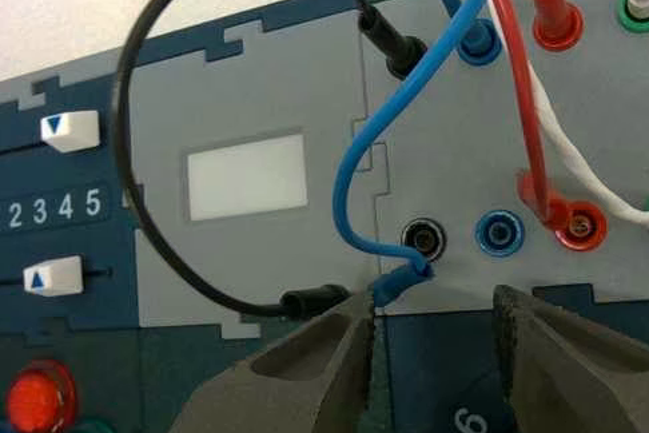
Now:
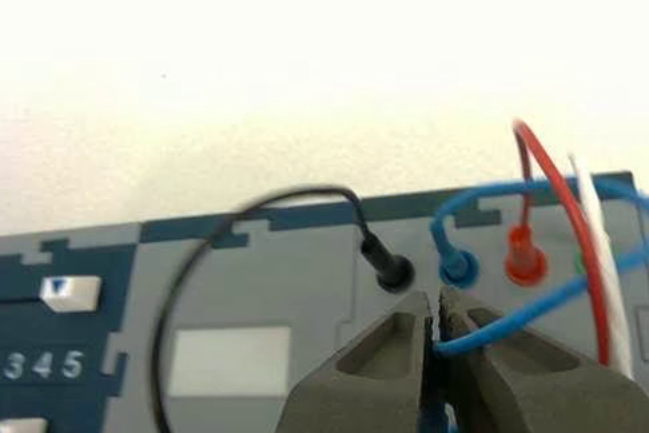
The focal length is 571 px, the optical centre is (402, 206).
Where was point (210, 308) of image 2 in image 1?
[215, 126]
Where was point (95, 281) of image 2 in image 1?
[92, 114]
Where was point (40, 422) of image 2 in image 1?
[75, 260]
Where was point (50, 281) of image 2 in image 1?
[46, 121]
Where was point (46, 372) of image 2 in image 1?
[69, 213]
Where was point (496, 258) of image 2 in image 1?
[522, 23]
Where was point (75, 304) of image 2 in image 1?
[78, 141]
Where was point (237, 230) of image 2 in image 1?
[228, 37]
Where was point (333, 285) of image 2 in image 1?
[340, 82]
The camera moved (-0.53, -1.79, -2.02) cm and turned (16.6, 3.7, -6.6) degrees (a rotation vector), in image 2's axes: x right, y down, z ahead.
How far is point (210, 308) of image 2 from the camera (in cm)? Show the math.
Match in image 1: (215, 126)
Lens distortion: small
Without the rotation = (215, 126) rotated by (-16.6, -3.7, 6.6) degrees = (175, 269)
Shift in y = 269 − 308 = -39 px
Pixels from centre = 269 − 206 = 63 px
Depth = (focal length × move down − pixels from centre × move ahead) / shift = (571 × (-1.79) − 63 × (-2.02)) / (-39) = (-1022.09 − (-127.26)) / (-39) = -894.83 / (-39) = 22.9 cm
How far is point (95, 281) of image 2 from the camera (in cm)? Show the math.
Match in image 1: (92, 114)
Lens distortion: small
Without the rotation = (92, 114) rotated by (-16.6, -3.7, 6.6) degrees = (51, 242)
Shift in x = 51 − 95 = -44 px
Pixels from centre = 51 − 402 = -351 px
Depth = (focal length × move right − pixels from centre × move ahead) / shift = (571 × (-0.53) − (-351) × (-2.02)) / (-44) = (-302.63 − 709.02) / (-44) = -1011.65 / (-44) = 23.0 cm
